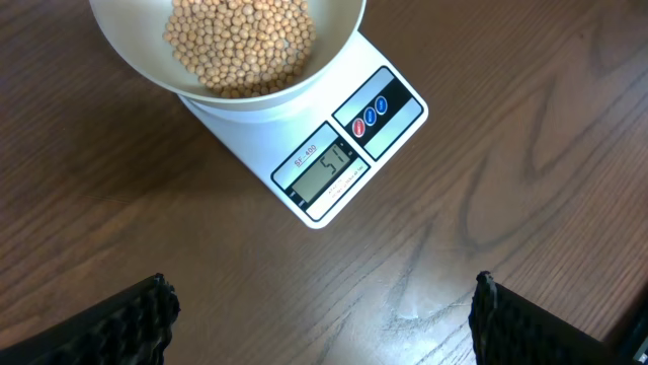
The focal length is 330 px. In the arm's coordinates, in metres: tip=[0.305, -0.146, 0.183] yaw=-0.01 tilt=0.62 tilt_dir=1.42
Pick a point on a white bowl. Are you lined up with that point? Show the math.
White bowl: pixel (132, 19)
Spot straight below the gripper: (303, 257)
Offset right in the picture ~ -0.121 m
Offset up in the picture ~ 0.159 m
Picture right, in the arm's axes = (cos(yaw), sin(yaw)) = (cos(-0.01), sin(-0.01)) = (1.000, -0.010)
Picture up, in the arm's axes = (-sin(yaw), cos(yaw)) = (0.010, 1.000)
Move = offset right * picture right + offset up * picture up = -0.121 * (1.000, -0.010) + 0.159 * (0.010, 1.000) = (-0.119, 0.160) m
New position = tip + move = (0.305, -0.146) + (-0.119, 0.160) = (0.186, 0.014) m
Length of the move = sqrt((-0.119)**2 + 0.160**2) = 0.199 m
Lined up (within 0.02 m)? 0.199 >= 0.02, so no
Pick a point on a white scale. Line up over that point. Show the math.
White scale: pixel (316, 143)
Spot straight below the gripper: (303, 257)
Offset right in the picture ~ 0.008 m
Offset up in the picture ~ 0.094 m
Picture right, in the arm's axes = (cos(yaw), sin(yaw)) = (cos(-0.01), sin(-0.01)) = (1.000, -0.010)
Picture up, in the arm's axes = (-sin(yaw), cos(yaw)) = (0.010, 1.000)
Move = offset right * picture right + offset up * picture up = 0.008 * (1.000, -0.010) + 0.094 * (0.010, 1.000) = (0.009, 0.094) m
New position = tip + move = (0.305, -0.146) + (0.009, 0.094) = (0.314, -0.052) m
Length of the move = sqrt(0.009**2 + 0.094**2) = 0.094 m
Lined up before moving (within 0.02 m)? 0.094 >= 0.02, so no
